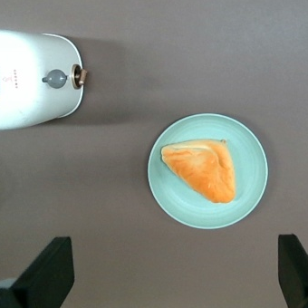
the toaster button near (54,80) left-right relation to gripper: Left.
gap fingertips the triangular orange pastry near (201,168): 0.403 m.
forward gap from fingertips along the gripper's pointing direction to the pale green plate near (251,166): 0.428 m.
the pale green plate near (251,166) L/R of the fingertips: Right.
